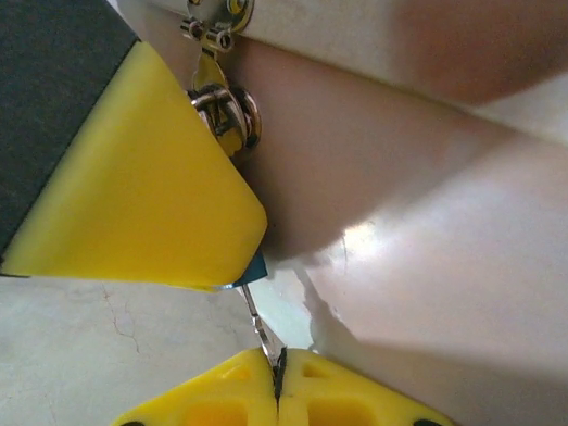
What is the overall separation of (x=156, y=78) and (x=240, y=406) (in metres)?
0.053

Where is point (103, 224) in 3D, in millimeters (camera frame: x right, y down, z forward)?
(-24, 2, 57)

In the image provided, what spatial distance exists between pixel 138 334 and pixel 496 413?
211mm

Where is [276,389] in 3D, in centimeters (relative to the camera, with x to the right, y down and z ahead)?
(-0.1, 3.1, 7.4)

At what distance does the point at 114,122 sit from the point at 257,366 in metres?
0.052

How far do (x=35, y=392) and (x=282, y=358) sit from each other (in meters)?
0.217

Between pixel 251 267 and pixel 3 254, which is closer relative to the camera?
pixel 3 254

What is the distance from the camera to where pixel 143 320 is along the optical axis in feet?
0.783

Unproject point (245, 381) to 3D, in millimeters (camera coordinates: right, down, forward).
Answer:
(-7, 31, 77)

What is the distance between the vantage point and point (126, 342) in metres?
0.233

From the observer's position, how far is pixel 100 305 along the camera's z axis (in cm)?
25.7

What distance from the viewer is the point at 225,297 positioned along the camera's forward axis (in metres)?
0.228

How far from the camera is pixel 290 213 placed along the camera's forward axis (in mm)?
83

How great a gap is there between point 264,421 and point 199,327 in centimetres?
16.6

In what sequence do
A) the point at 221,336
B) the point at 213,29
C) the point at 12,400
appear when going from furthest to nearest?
1. the point at 12,400
2. the point at 221,336
3. the point at 213,29

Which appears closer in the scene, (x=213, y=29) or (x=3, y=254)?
(x=3, y=254)

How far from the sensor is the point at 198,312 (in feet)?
0.749

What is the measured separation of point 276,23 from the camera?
0.211ft

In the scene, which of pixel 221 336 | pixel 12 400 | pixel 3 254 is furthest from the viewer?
pixel 12 400

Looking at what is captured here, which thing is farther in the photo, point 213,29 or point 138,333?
point 138,333

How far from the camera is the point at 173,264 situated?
6.8 centimetres

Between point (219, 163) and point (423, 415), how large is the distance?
0.050 meters

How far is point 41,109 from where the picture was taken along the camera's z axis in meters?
0.053
